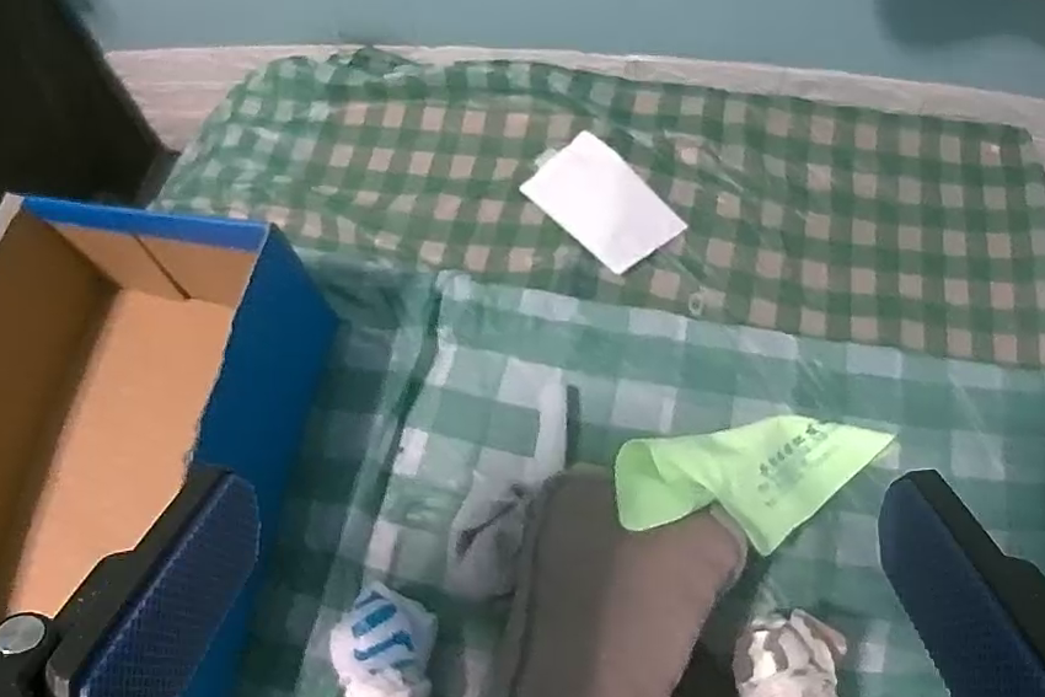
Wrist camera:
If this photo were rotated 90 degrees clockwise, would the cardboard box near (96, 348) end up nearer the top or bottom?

Top.

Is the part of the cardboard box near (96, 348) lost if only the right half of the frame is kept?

Yes.

